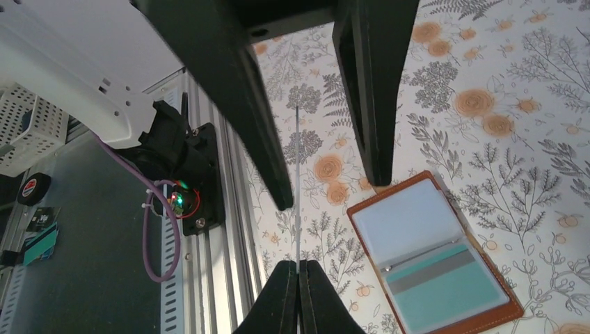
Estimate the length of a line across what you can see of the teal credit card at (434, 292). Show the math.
Actual span: about 9.2 cm
Opposite edges: (396, 308), (488, 271)
Span in the image = sqrt((488 - 396)^2 + (308 - 271)^2) = 99 px
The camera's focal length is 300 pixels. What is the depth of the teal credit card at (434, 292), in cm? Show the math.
Distance from the camera = focal length * actual span / span in the image = 300 * 9.2 / 99 = 27.9 cm
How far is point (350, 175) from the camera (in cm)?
38.9
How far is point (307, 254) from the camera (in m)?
0.36
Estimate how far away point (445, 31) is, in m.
0.42
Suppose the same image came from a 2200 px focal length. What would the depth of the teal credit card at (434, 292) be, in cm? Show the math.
Distance from the camera = focal length * actual span / span in the image = 2200 * 9.2 / 99 = 204.4 cm
